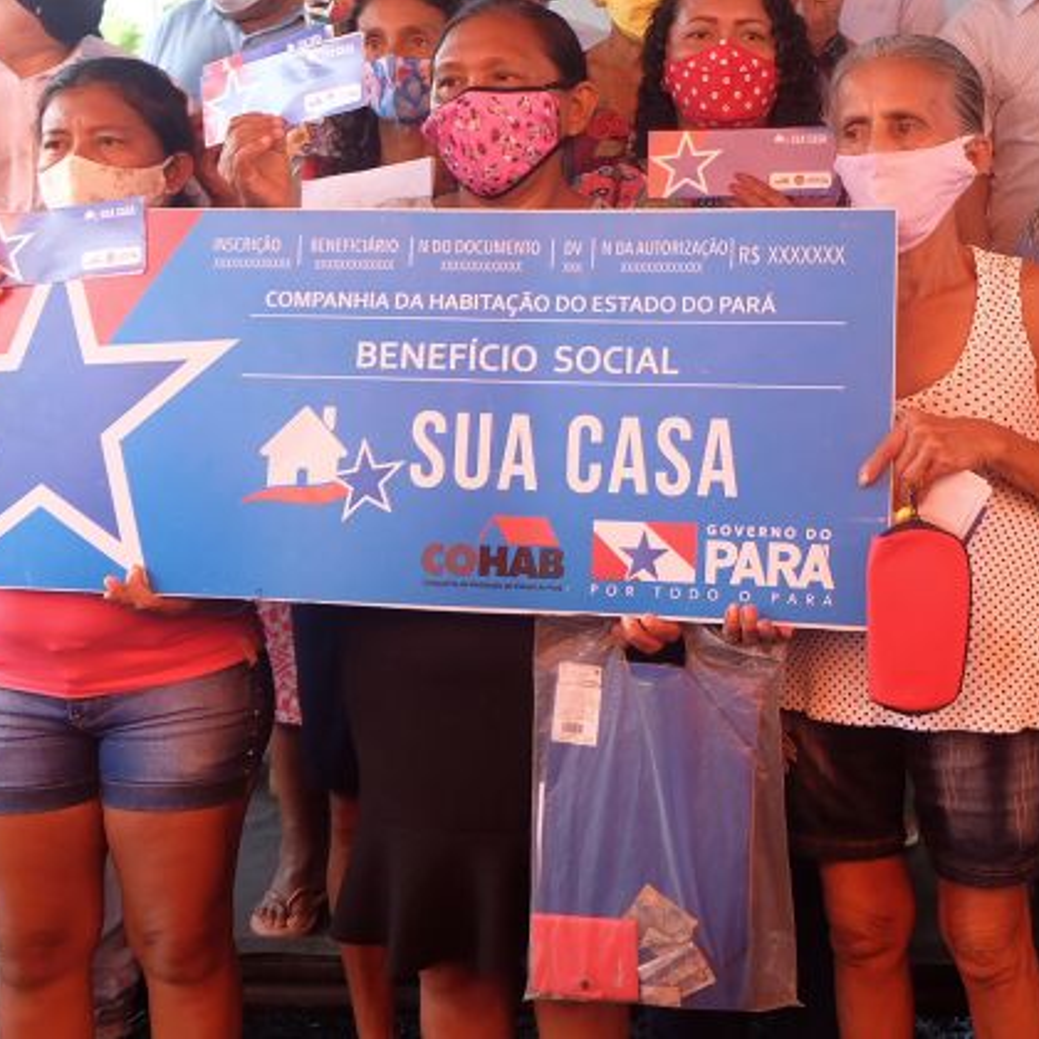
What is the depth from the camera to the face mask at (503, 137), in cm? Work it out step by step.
Edges: (426, 134), (564, 134)
Real size across the line of sight: about 16.2 cm
Size in pixels = 564 - 426 = 138 px
Focal length: about 1590 px
Distance = focal length * real size / size in pixels = 1590 * 16.2 / 138 = 186.7 cm
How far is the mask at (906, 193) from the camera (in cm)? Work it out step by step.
Edges: (846, 196), (977, 176)
Real size across the line of sight: about 14.9 cm
Size in pixels = sqrt((977 - 846)^2 + (196 - 176)^2) = 133 px
Distance = focal length * real size / size in pixels = 1590 * 14.9 / 133 = 178.1 cm
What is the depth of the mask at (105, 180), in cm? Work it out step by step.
Edges: (37, 183), (167, 178)
Real size across the line of sight: about 16.1 cm
Size in pixels = sqrt((167 - 37)^2 + (183 - 178)^2) = 130 px
Distance = focal length * real size / size in pixels = 1590 * 16.1 / 130 = 196.9 cm
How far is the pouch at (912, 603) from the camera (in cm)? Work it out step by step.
Edges: (916, 513), (912, 715)
Real size across the line of sight: about 20.8 cm
Size in pixels = sqrt((916 - 912)^2 + (715 - 513)^2) = 202 px
Distance = focal length * real size / size in pixels = 1590 * 20.8 / 202 = 163.7 cm
